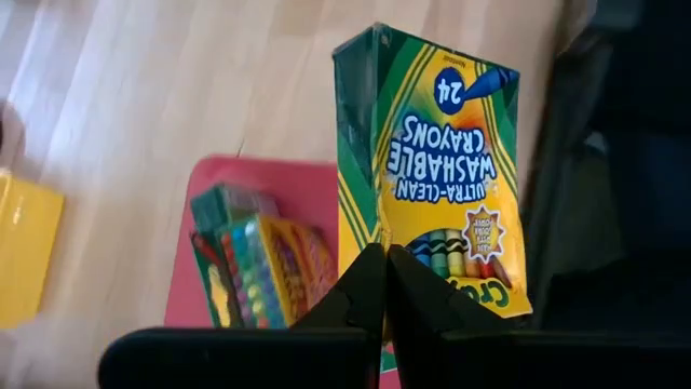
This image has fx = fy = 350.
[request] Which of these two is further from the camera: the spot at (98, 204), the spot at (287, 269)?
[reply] the spot at (98, 204)
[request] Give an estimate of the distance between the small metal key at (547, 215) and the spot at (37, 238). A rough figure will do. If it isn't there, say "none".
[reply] none
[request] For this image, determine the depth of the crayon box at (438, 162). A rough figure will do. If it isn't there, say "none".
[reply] 0.12 m
